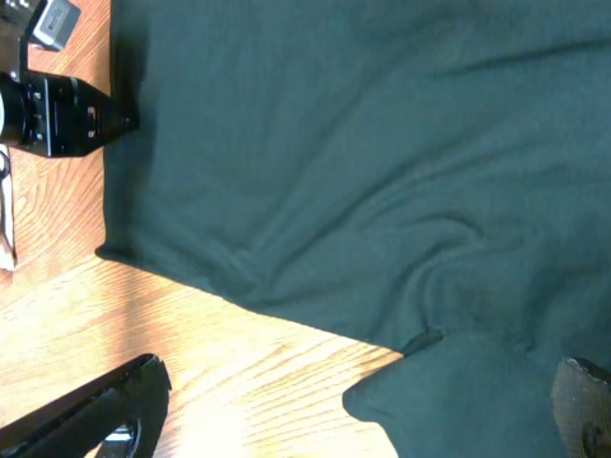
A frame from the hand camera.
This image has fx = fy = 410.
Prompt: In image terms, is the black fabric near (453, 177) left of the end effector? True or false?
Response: false

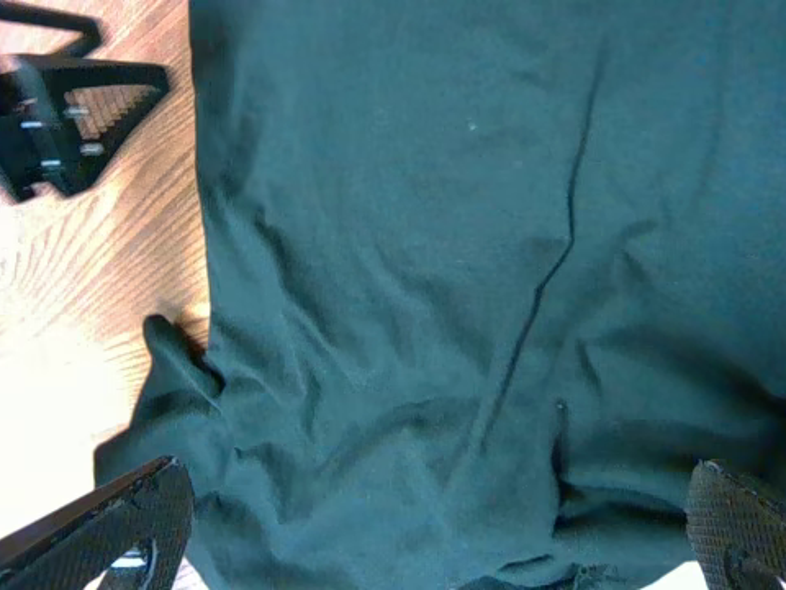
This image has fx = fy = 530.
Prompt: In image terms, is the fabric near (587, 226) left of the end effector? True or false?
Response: false

